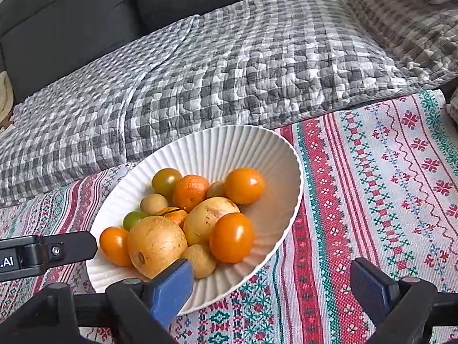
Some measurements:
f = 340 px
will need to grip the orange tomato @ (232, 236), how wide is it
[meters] 0.031 meters
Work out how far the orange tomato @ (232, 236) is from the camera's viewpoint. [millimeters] 229 millimeters
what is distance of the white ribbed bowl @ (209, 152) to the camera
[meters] 0.346 meters
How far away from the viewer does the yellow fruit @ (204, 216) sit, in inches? 10.0 inches
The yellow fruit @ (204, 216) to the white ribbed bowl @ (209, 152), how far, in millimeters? 109 millimeters
